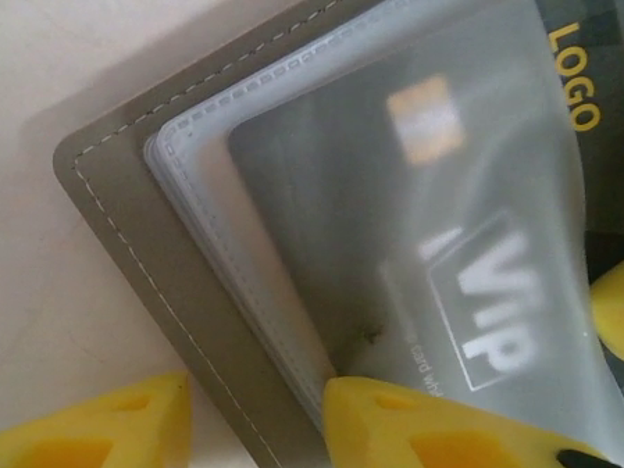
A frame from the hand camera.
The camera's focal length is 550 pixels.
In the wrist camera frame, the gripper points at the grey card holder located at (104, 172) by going up.
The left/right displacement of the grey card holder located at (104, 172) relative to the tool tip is one inch to the left.
